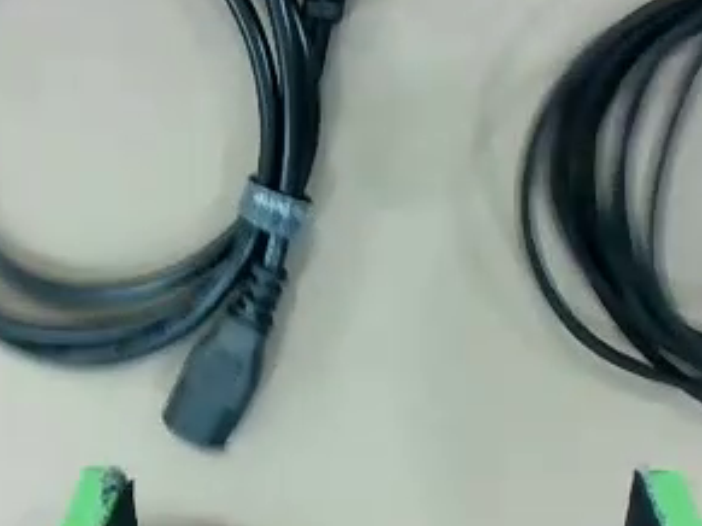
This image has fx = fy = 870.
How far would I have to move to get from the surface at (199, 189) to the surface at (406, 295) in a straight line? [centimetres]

7.1 centimetres

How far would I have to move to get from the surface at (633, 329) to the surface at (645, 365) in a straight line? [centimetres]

1.3 centimetres

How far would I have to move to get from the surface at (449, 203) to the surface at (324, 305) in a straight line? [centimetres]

4.9 centimetres

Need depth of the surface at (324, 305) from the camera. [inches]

10.5 inches

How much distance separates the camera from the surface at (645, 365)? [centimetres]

25.4 centimetres

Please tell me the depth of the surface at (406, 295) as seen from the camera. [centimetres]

26.4 centimetres

